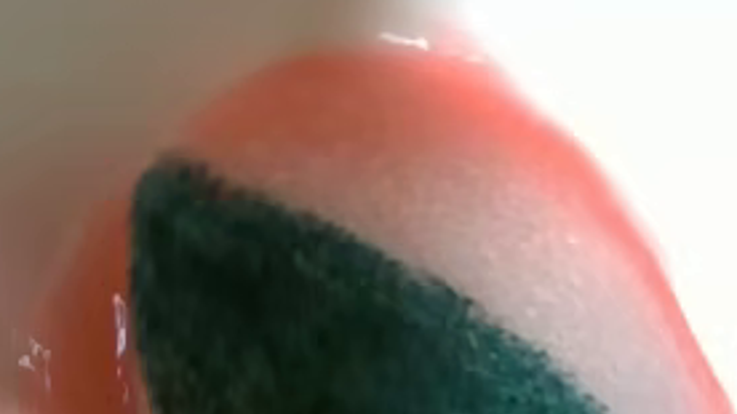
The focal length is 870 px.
The distance separating the spot at pixel x=658, y=297 and the sponge @ x=447, y=401 is roughly 25 mm.
The Euclidean distance from the spot at pixel x=193, y=57 to the spot at pixel x=287, y=308 measures 22 mm.
The spot at pixel x=316, y=150 appears at a camera distance of 72 mm.
The estimated depth of the sponge @ x=447, y=401 from the camera is 74 mm.
Relative to the camera, the spot at pixel x=375, y=105 sits at a depth of 73 mm.
